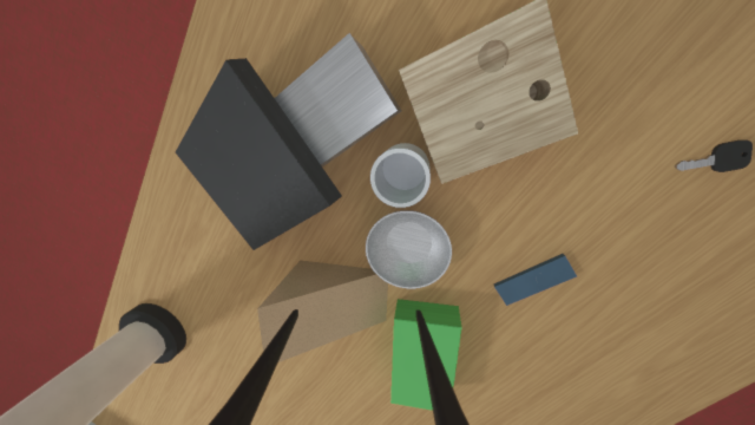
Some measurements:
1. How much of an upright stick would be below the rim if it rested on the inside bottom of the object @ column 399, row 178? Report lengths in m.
About 0.044 meters
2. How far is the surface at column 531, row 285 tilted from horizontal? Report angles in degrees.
About 0 deg
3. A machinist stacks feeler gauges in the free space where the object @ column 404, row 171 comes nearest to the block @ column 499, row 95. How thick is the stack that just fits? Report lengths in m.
About 0.005 meters
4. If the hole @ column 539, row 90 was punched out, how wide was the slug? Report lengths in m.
About 0.014 meters
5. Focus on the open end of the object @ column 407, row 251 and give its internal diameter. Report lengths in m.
About 0.079 meters
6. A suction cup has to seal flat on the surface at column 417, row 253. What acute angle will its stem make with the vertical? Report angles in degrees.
About 0 deg
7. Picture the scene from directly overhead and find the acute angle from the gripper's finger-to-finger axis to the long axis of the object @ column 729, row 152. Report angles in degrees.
About 14 deg
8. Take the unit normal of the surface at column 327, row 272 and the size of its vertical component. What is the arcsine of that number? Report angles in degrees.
About 0 deg
